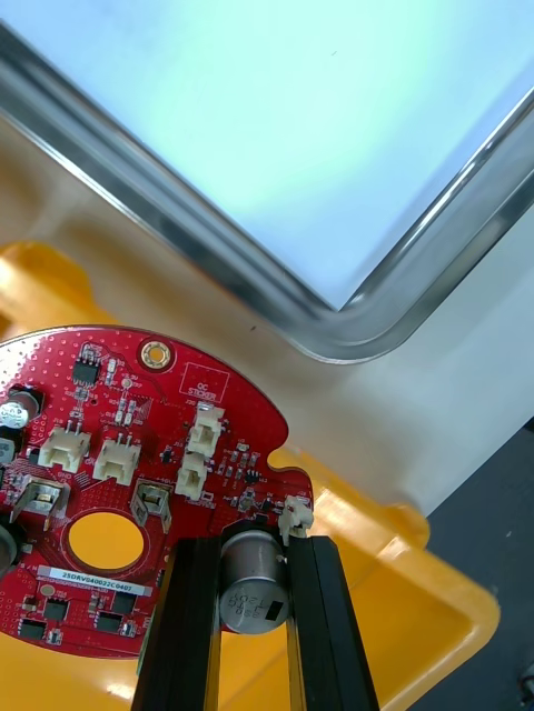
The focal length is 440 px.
Can you tell how far the round red circuit board seen at [122, 446] is from the camera in inches? Just the number.
4.1
Let me check the distance from the round red circuit board seen at [122, 446] to the tray seen at [334, 321]. Measure in inches. Just the number.
5.4
how far away is the tray seen at [334, 321] from the camera in this shot
Measure in inches. Just the number.
8.5
How far back from the lens is the surface at [465, 410] in inches? Just the number.
10.0
For this photo, is the surface at [148, 133] or the surface at [403, 616] closer to the camera?
surface at [148, 133]
Is distance camera to the surface at [168, 206] smaller than 10 inches? Answer yes or no.
yes
Could you estimate how far the surface at [475, 448] is from the camera in inches? Just the number.
10.4
